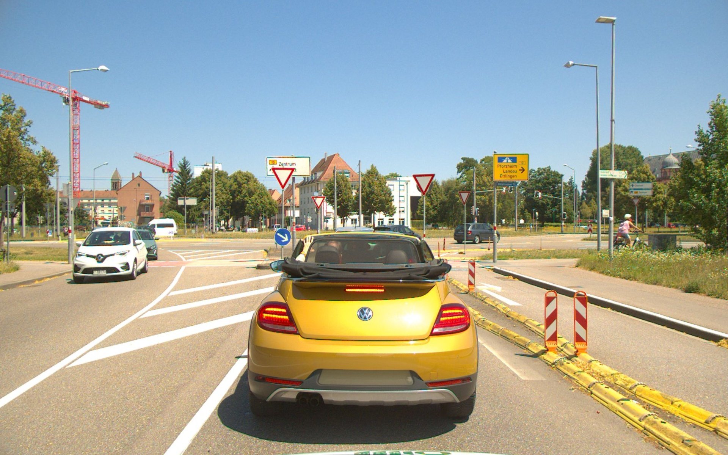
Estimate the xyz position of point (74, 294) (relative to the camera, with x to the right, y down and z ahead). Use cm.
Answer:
(-723, 165, 1498)

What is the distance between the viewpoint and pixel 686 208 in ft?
78.9

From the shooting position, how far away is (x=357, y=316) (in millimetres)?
4318

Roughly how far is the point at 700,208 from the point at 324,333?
2394 centimetres

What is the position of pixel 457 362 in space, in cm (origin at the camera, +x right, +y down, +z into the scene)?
(61, 93, 430)

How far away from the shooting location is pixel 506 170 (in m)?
25.8

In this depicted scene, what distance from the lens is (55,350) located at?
777cm

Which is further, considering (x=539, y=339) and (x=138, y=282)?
(x=138, y=282)

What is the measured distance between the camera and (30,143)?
119 feet

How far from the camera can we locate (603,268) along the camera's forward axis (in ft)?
60.4

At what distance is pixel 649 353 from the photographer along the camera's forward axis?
7545 millimetres

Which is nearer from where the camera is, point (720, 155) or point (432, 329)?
point (432, 329)

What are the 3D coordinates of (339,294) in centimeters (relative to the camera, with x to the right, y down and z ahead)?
(-22, 49, 450)

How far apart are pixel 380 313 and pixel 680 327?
23.2 ft

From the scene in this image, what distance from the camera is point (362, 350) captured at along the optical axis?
4.20 m

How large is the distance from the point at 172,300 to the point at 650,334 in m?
9.30

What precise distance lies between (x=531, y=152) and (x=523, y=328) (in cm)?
1743

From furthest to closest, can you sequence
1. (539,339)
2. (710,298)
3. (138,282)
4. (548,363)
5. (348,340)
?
(138,282) → (710,298) → (539,339) → (548,363) → (348,340)

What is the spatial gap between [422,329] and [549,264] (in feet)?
65.0

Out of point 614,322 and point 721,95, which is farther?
point 721,95

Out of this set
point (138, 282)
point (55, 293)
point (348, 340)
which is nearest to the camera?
point (348, 340)

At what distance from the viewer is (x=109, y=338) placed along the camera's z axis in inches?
339

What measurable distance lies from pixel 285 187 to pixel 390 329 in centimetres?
1741
